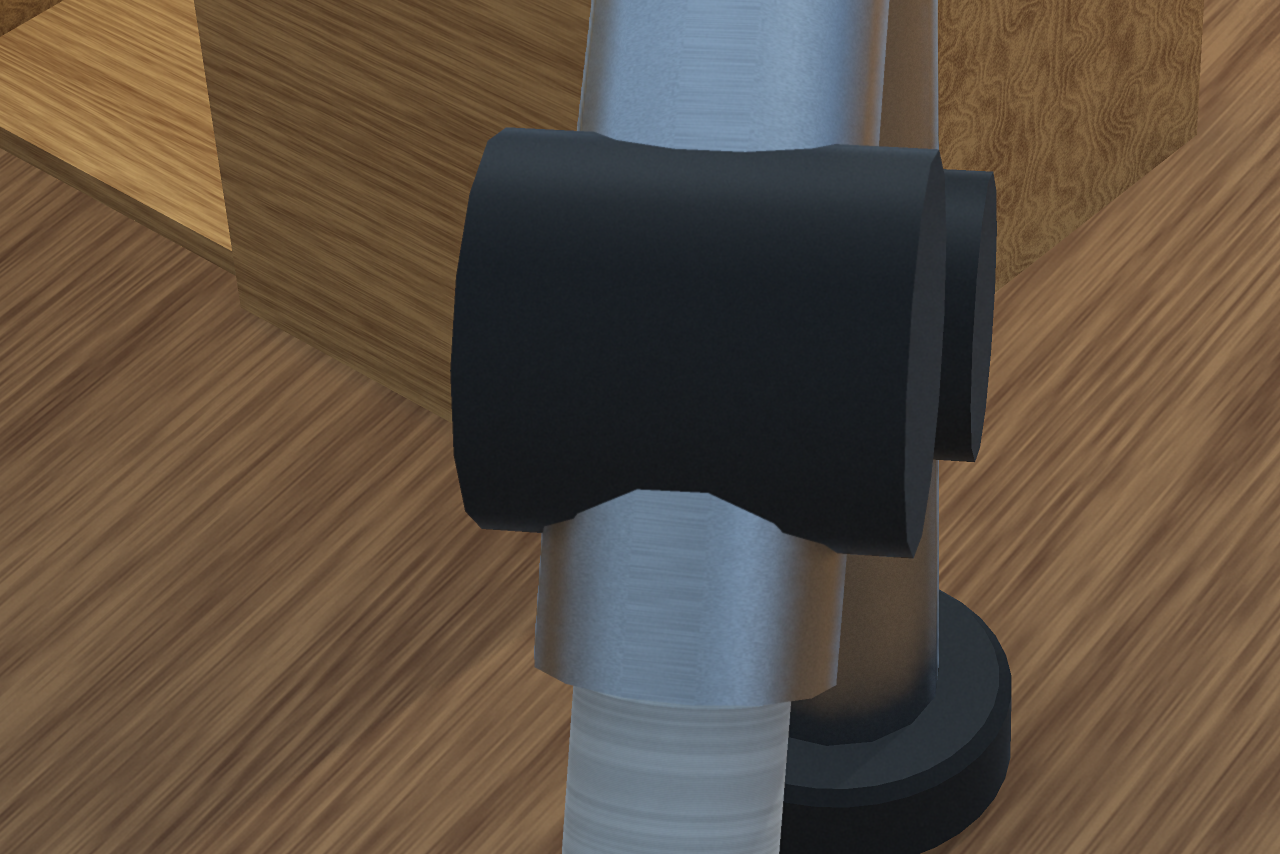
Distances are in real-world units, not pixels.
The distance of the spot at column 301, row 763 from the spot at column 992, row 159 is about 0.34 metres.
Measured point to point, the spot at column 418, row 486 and the spot at column 362, row 717 are 0.12 metres apart.
The spot at column 992, row 159 is at a depth of 1.33 metres.
